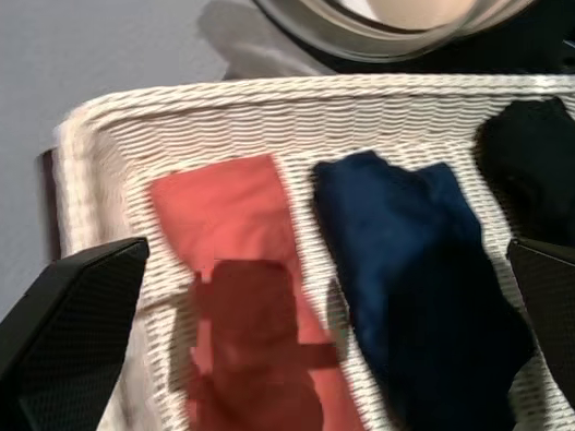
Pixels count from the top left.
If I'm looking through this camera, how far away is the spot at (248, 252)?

Roughly 26.4 centimeters from the viewpoint.

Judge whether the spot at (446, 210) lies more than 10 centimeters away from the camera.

Yes.

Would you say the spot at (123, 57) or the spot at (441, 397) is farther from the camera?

The spot at (123, 57) is further.

